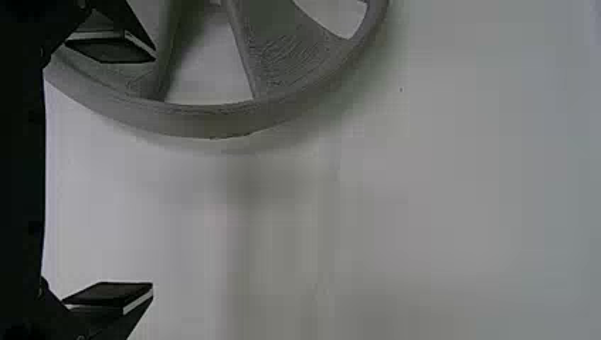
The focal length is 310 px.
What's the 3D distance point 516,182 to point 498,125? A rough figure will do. 53 millimetres
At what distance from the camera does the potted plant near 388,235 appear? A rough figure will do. Not in view
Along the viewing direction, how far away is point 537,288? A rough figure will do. 255 millimetres
